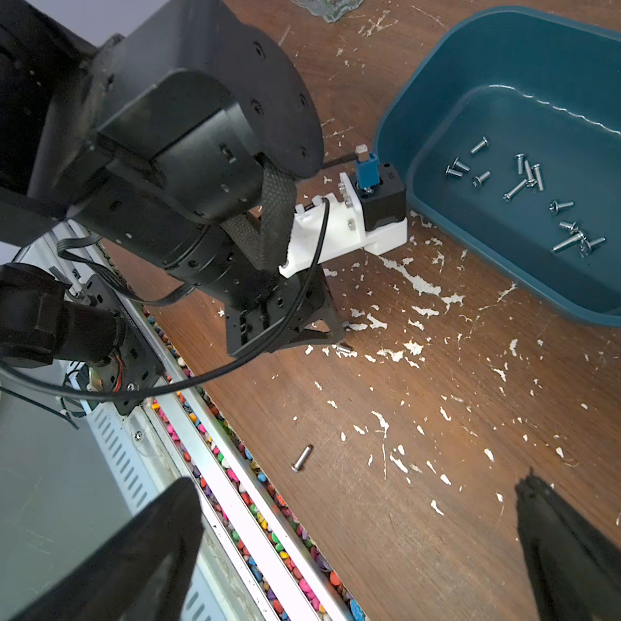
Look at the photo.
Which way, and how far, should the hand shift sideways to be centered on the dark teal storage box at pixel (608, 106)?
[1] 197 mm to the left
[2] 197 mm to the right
2
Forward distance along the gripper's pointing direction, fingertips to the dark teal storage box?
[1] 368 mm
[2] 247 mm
2
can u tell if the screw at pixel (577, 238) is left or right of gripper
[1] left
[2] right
2
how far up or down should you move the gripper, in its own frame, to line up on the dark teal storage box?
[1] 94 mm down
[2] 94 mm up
2
